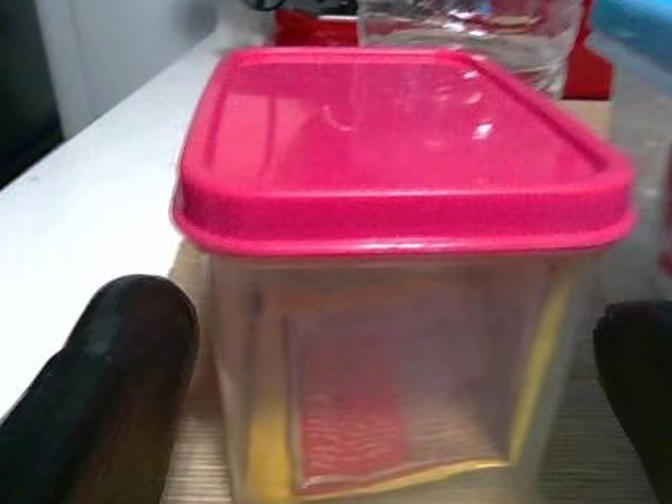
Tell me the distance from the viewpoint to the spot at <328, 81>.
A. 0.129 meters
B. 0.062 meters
A
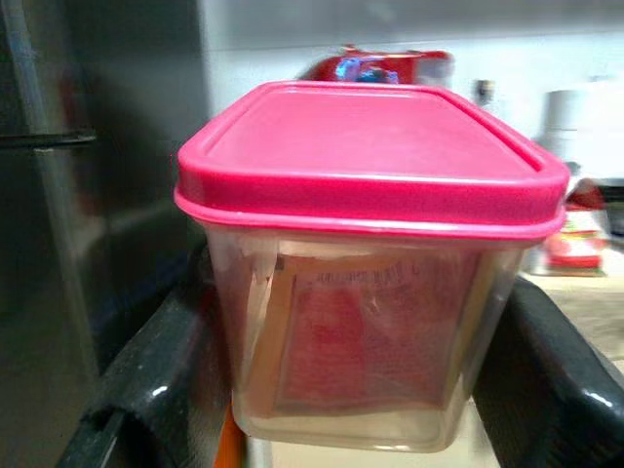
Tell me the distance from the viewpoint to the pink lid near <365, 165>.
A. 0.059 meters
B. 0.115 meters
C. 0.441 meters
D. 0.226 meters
A
